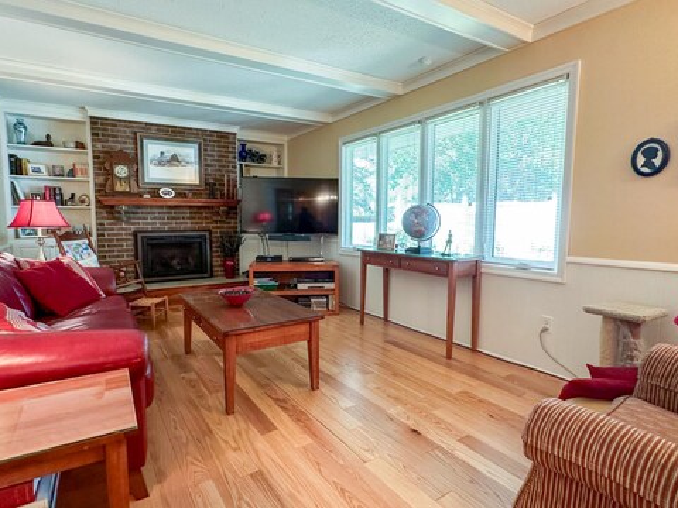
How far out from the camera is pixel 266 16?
2.33m

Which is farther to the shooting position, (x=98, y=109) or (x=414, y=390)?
(x=98, y=109)

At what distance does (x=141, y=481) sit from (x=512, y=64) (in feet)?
11.0

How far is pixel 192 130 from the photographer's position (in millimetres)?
4651

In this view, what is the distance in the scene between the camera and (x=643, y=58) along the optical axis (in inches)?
86.6

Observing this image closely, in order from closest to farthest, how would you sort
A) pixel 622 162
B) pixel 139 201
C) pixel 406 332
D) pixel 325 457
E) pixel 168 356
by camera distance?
pixel 325 457 < pixel 622 162 < pixel 168 356 < pixel 406 332 < pixel 139 201

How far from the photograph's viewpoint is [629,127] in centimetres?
226

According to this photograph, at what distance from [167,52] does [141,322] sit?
2555 mm

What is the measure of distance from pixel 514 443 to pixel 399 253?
175 cm

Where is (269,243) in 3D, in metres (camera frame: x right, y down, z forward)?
(-1.04, -0.15, 5.29)

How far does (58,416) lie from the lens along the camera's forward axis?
35.3 inches

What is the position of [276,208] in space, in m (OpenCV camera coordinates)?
(-0.78, -0.56, 4.41)

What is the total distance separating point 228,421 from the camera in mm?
1916

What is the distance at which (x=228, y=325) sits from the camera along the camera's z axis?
2020 millimetres

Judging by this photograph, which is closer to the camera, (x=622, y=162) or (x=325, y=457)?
(x=325, y=457)

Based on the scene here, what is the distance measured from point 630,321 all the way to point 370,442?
146 cm

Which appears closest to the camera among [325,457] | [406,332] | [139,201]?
[325,457]

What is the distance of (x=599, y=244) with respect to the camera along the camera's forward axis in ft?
7.94

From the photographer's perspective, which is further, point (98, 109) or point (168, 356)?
point (98, 109)

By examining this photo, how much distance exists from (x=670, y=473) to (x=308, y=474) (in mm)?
1229

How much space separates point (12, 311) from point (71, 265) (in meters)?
1.16

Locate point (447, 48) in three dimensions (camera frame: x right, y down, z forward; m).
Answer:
(0.79, -1.55, 2.87)

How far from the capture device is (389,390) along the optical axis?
2.35 metres
